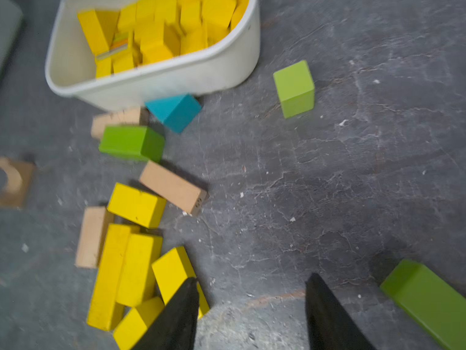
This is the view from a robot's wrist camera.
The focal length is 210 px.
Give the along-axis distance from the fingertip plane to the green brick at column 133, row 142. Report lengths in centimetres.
14.6
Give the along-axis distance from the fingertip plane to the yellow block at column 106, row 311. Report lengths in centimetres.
6.0
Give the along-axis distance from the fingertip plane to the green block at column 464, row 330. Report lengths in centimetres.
0.7
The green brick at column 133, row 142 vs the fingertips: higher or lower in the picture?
higher
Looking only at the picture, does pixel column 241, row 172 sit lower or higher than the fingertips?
higher
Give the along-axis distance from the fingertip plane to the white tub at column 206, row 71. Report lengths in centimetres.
14.9
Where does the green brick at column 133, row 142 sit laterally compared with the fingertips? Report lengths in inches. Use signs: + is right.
-4.9
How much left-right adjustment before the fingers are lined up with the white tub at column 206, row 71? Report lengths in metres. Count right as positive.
-0.042
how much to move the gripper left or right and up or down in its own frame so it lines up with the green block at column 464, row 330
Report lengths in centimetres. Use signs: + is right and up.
12.2, -3.8
